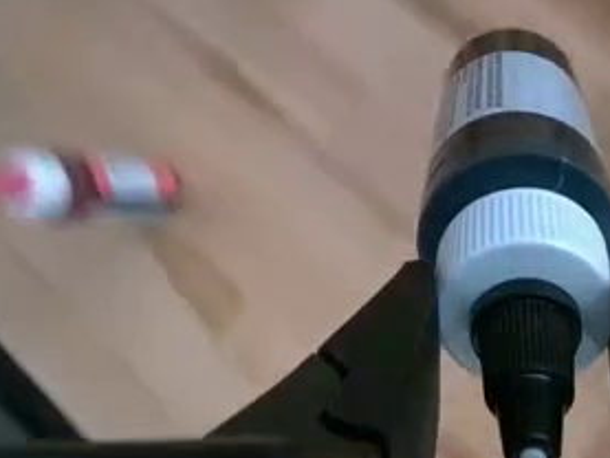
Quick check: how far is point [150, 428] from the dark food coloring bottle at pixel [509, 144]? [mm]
380 millimetres

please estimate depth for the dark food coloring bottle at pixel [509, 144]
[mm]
111 millimetres

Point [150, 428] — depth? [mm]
449 millimetres

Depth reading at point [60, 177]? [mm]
365 millimetres

